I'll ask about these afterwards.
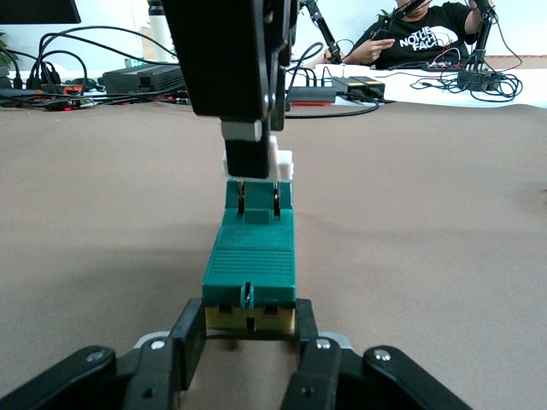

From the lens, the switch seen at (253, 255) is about 16.3 centimetres away.
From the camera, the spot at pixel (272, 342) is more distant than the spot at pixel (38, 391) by 6.4 centimetres.
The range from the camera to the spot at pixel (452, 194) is 28.9 centimetres.
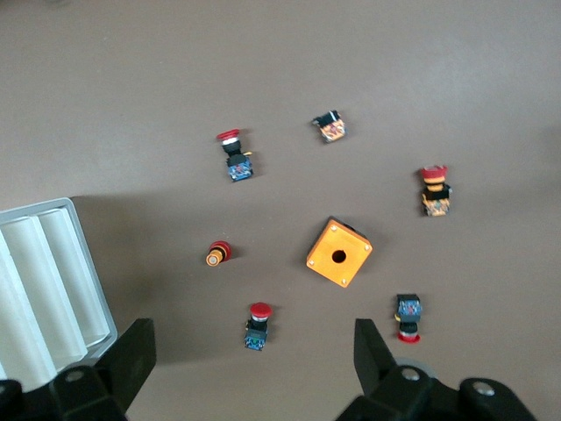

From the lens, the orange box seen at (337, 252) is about 52.4 centimetres away.
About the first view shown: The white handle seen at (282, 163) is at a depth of 20.3 centimetres.
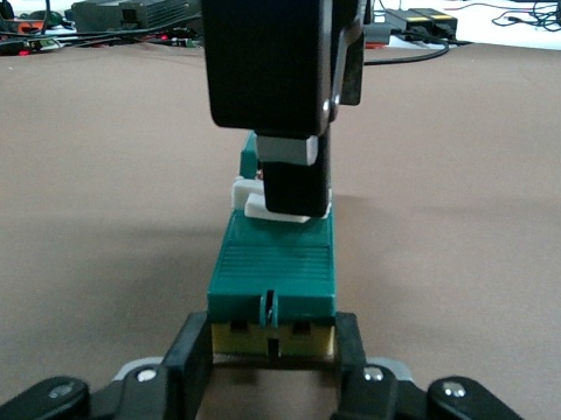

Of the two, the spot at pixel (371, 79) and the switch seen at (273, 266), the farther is the spot at pixel (371, 79).
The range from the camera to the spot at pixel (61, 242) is 23.4 centimetres.
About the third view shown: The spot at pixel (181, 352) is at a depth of 13.5 centimetres.
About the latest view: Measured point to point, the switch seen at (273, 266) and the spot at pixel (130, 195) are 14.6 centimetres apart.
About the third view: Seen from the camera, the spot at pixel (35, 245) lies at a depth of 23.4 centimetres.
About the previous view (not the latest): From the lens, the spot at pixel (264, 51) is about 52.0 centimetres away.
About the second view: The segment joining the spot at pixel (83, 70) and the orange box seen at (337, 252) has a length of 50.8 centimetres.
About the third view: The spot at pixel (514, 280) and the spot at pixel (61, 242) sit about 21.6 centimetres from each other.
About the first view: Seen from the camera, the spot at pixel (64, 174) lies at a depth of 34.1 centimetres.
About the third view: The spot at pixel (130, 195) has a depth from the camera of 27.4 centimetres.
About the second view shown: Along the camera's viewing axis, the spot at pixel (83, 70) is 55.1 centimetres out.
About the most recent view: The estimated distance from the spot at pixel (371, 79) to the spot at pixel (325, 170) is 35.3 centimetres.
